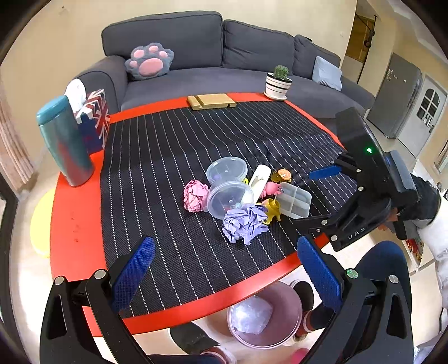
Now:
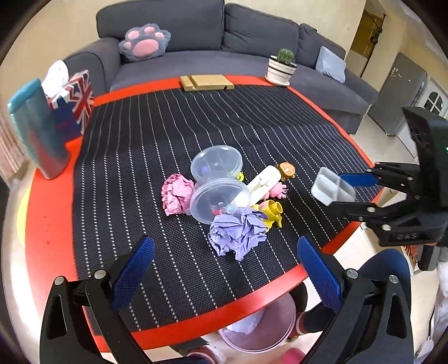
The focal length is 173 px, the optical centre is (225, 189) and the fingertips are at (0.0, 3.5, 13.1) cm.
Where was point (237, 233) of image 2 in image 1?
[244, 221]
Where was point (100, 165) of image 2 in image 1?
[126, 174]
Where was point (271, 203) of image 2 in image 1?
[271, 201]
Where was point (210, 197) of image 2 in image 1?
[221, 198]
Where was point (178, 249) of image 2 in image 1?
[197, 239]
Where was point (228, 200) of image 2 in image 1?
[236, 200]
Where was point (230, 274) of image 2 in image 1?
[240, 258]
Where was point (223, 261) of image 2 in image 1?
[234, 247]
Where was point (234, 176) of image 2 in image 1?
[240, 180]
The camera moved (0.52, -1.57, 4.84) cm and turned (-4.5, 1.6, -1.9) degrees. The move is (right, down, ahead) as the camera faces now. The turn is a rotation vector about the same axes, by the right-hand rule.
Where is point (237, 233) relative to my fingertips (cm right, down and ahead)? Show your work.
Match in image 1: (244, 221)
Lens distortion: small
Without the rotation = (244, 221) rotated by (4.5, -1.6, 1.9) degrees = (238, 208)
Disparity in y = 208 - 233 = -25 px
Pixels from centre = 208 - 189 = 19 px
Depth = (focal length * move down - pixels from centre * move ahead) / disparity = (173 * (-1.57) - 19 * 4.84) / (-25) = (-271.61 - 91.96) / (-25) = -363.57 / (-25) = 14.5 cm
Right of the camera = (x - centre x) * depth / focal length = (237 - 225) * 14.5 / 173 = 1.0 cm
Down from the camera = (y - centre y) * depth / focal length = (233 - 189) * 14.5 / 173 = 3.7 cm
Offset = (right, down, depth) - fingertips = (1.0, 3.7, 14.5) - (0.0, 3.5, 13.1) = (1.0, 0.2, 1.4) cm
Between the fingers? maybe
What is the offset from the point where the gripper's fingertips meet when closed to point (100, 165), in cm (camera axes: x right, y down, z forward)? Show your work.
Match in image 1: (126, 174)
Lens distortion: too large to triangulate
Depth ~ 19.4 cm
Right of the camera ~ -17.5 cm
Down from the camera ~ -3.3 cm
Offset = (right, down, depth) - fingertips = (-17.5, -3.3, 19.4) - (0.0, 3.5, 13.1) = (-17.5, -6.8, 6.3) cm
Between the fingers? no
